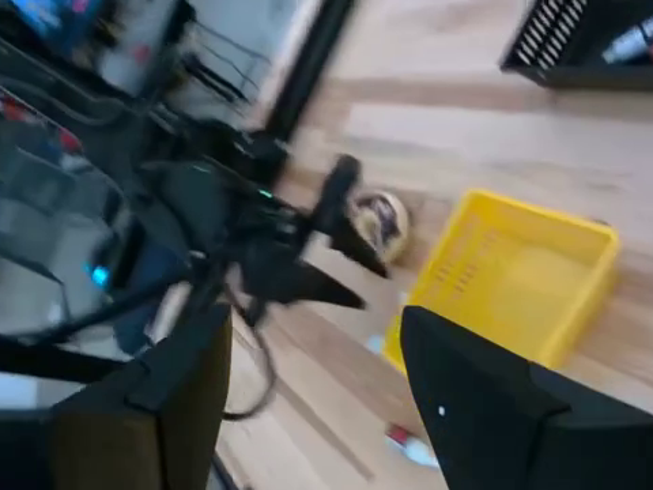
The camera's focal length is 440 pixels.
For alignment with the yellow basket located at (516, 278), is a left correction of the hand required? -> nope
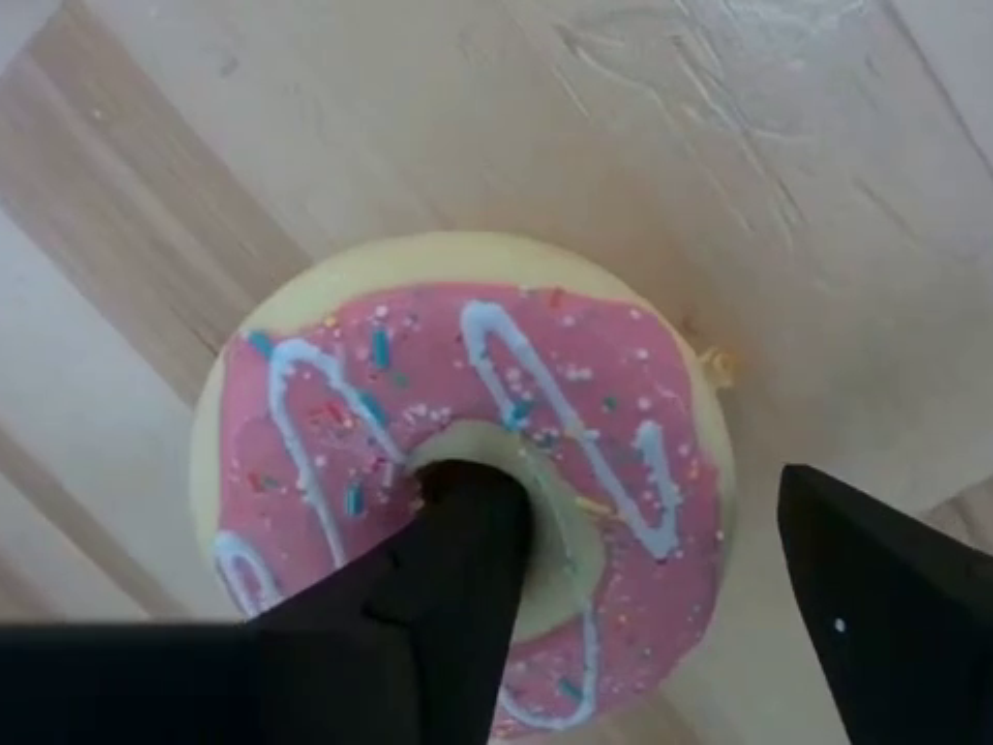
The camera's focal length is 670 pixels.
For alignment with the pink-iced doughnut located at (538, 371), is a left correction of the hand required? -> yep
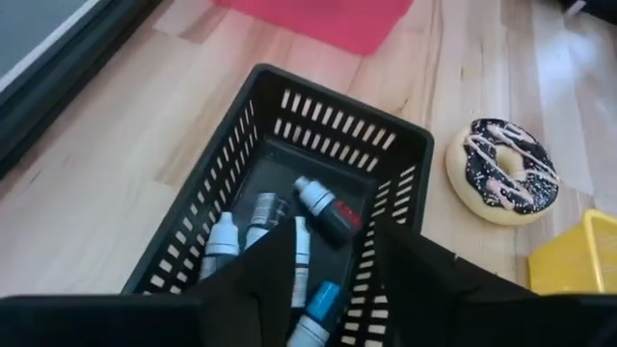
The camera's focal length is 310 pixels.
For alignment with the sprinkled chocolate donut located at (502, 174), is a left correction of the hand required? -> nope
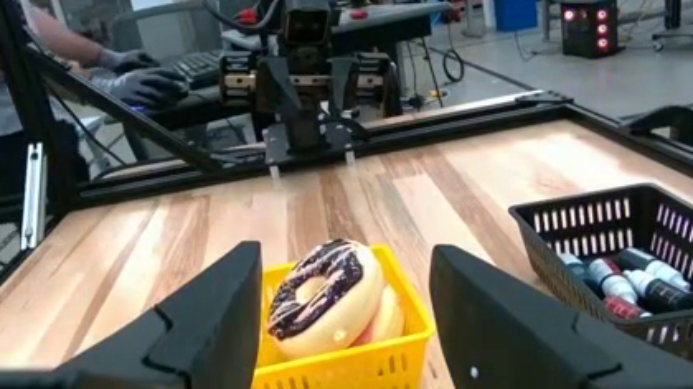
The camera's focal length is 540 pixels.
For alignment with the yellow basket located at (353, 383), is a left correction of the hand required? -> nope
